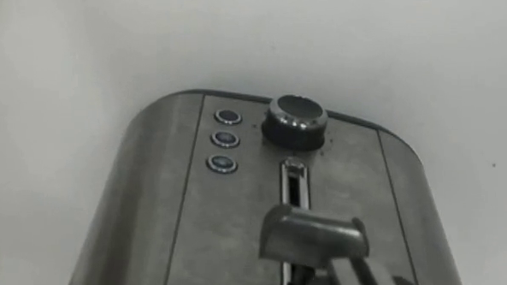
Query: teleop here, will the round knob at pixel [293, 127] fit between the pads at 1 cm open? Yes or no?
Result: no
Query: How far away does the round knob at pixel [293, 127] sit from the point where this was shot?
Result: 24.9 cm
